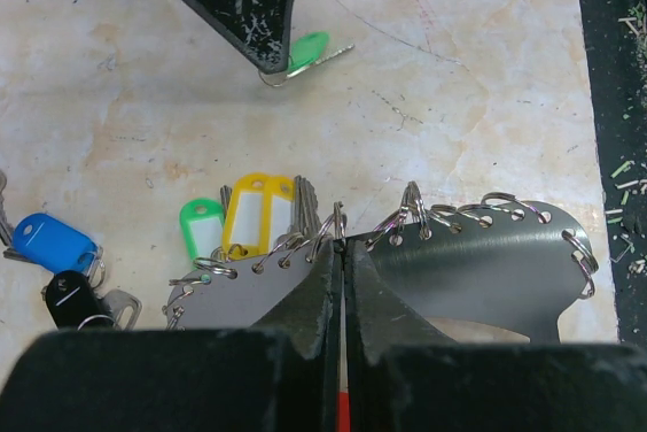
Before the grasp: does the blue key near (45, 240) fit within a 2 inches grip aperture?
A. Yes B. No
A
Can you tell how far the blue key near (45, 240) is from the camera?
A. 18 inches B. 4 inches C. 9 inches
C
